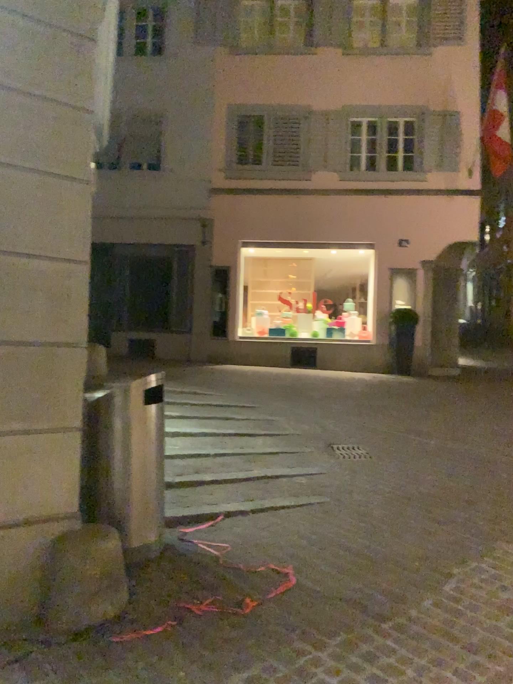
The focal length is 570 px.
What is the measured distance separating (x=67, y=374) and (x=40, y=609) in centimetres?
124

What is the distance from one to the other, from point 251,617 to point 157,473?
3.73ft

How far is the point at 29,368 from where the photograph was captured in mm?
3076

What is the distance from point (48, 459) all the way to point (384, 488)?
9.24ft

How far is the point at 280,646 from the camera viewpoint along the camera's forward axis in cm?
269

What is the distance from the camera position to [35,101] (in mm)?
3096

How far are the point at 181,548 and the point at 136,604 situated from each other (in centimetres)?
66

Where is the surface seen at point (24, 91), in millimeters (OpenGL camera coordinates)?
(-1245, 1311, -3062)

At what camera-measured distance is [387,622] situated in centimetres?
288

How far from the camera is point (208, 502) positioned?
175 inches

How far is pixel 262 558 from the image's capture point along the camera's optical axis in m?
3.59

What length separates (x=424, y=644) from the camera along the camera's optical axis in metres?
2.71

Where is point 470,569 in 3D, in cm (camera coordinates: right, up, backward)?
(129, -141, -343)

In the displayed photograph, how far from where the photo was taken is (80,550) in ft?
9.97

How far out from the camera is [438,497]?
459 cm

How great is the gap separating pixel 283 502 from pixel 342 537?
0.71m

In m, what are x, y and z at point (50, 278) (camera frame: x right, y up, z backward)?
(-1.13, 0.31, -3.14)

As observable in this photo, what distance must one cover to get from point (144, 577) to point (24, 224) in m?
2.14
